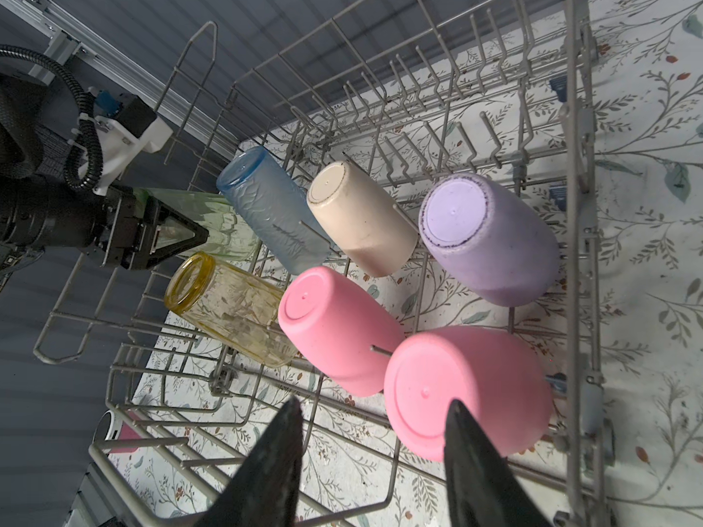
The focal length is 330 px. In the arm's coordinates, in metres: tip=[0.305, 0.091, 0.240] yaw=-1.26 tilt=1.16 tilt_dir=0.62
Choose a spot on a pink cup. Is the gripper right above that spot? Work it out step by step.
Pink cup: at (465, 389)
Going straight down, the gripper lands at: (543, 446)
Error right in the picture ≈ -0.002 m
Error up in the picture ≈ 0.017 m
Picture right, in the arm's axes = (cos(yaw), sin(yaw)) = (cos(-1.26), sin(-1.26)) = (0.306, -0.952)
Picture up, in the arm's axes = (-sin(yaw), cos(yaw)) = (0.952, 0.306)
Move = error right · picture right + error up · picture up = -0.002 · (0.306, -0.952) + 0.017 · (0.952, 0.306) = (0.016, 0.007) m
Target = tip + move = (0.305, 0.091) + (0.016, 0.007) = (0.321, 0.098) m
Length of the move = √(0.016² + 0.007²) = 0.017 m
Lined up (within 0.02 m)? 0.017 < 0.02, so yes
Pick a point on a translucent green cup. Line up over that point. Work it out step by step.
Translucent green cup: at (224, 220)
Going straight down, the gripper lands at: (543, 446)
Error right in the picture ≈ -0.292 m
Error up in the picture ≈ 0.236 m
Picture right, in the arm's axes = (cos(yaw), sin(yaw)) = (cos(-1.26), sin(-1.26)) = (0.306, -0.952)
Picture up, in the arm's axes = (-sin(yaw), cos(yaw)) = (0.952, 0.306)
Move = error right · picture right + error up · picture up = -0.292 · (0.306, -0.952) + 0.236 · (0.952, 0.306) = (0.135, 0.350) m
Target = tip + move = (0.305, 0.091) + (0.135, 0.350) = (0.440, 0.441) m
Length of the move = √(0.135² + 0.350²) = 0.375 m
Lined up before the move (within 0.02 m)? 0.375 ≥ 0.02, so no
